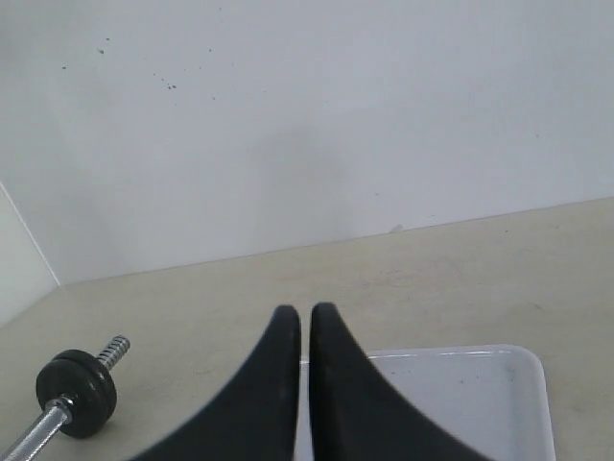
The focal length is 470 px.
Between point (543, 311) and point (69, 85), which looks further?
point (69, 85)

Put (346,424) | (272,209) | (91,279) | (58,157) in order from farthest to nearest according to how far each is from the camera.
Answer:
1. (91,279)
2. (58,157)
3. (272,209)
4. (346,424)

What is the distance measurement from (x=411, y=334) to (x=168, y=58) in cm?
51.6

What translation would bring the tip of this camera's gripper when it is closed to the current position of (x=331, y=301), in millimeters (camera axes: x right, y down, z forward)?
(34, 83, 483)

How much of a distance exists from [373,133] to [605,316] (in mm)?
349

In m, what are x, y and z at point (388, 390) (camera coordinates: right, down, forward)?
(0.013, 0.029, 0.077)

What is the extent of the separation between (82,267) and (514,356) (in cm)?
86.4

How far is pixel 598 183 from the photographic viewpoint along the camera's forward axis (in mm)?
587

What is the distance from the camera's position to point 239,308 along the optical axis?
673 mm

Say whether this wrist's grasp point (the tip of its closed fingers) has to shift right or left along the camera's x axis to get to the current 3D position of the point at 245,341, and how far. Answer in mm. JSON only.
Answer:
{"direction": "left", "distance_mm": 74}

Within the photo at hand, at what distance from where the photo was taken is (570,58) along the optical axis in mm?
535

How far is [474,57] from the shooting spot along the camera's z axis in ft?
1.857

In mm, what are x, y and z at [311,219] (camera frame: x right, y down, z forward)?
(9, 13, 746)

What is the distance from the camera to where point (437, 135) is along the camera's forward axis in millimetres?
622

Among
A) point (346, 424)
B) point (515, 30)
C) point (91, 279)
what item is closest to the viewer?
point (346, 424)

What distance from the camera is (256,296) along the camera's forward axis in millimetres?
688

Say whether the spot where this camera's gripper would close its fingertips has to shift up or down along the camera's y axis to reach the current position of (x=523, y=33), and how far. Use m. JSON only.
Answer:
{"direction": "up", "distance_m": 0.233}

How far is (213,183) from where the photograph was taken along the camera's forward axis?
0.777 metres

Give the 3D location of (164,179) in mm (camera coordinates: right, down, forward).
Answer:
(-240, -55, 807)

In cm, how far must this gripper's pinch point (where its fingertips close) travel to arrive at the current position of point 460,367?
34.6

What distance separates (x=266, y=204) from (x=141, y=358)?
0.947ft

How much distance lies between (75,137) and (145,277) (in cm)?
28.8

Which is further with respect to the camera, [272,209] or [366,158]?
[272,209]

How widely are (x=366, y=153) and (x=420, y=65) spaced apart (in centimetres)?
13.7

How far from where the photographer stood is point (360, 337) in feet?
1.681

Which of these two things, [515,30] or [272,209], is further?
[272,209]

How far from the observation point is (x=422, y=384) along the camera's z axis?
16.43 inches
